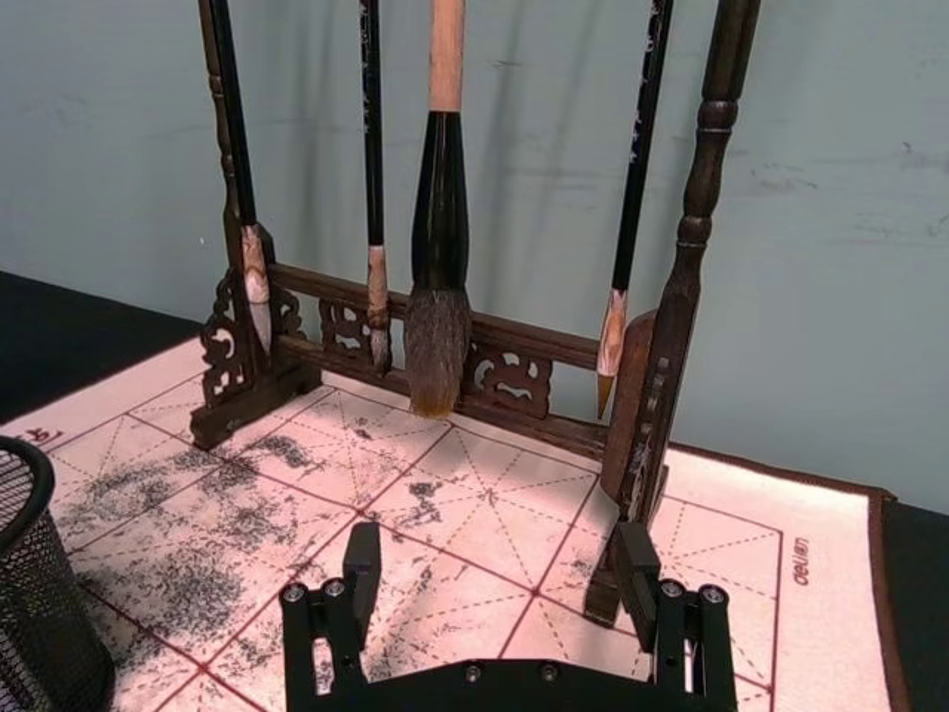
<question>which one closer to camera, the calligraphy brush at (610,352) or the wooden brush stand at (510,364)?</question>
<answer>The calligraphy brush</answer>
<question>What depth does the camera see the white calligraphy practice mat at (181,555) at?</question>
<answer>28.3 cm</answer>
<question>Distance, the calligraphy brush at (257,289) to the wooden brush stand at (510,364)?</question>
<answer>15.4 cm</answer>
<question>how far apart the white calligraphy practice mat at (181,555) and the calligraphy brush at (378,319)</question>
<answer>15.0 cm</answer>
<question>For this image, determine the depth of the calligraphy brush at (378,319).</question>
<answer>30.2 cm</answer>
